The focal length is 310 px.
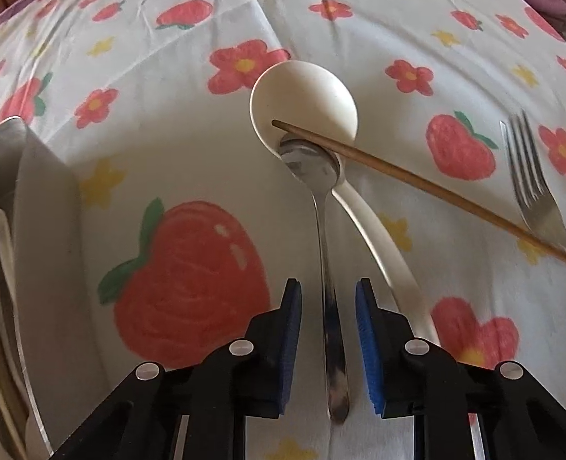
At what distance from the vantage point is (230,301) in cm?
13.3

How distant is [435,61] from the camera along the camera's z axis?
185 millimetres

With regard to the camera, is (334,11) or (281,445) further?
(334,11)

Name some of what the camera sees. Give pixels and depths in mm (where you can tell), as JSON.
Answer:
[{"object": "metal utensil tray", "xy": [41, 180]}, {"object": "metal spoon", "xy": [325, 251], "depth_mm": 139}, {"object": "brown chopstick", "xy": [414, 181], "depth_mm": 151}, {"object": "white ladle", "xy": [310, 99], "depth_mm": 148}, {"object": "fork", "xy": [538, 190]}]

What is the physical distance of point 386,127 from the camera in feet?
0.535

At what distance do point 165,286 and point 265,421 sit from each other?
7.4cm

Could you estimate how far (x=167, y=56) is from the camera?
0.611 feet

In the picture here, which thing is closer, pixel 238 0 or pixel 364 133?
pixel 364 133

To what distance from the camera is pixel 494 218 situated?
14.2cm

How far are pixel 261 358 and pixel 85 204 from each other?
0.134m

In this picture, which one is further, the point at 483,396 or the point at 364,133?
the point at 364,133

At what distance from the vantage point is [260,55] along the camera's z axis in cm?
18.4

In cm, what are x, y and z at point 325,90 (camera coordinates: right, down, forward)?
(2.1, -7.2, 14.8)

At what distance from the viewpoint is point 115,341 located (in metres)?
0.126

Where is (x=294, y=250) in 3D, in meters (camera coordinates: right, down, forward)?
(0.005, 0.009, 0.140)

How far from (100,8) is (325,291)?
0.345 meters

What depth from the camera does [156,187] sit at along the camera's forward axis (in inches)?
5.97

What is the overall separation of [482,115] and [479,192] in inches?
2.56
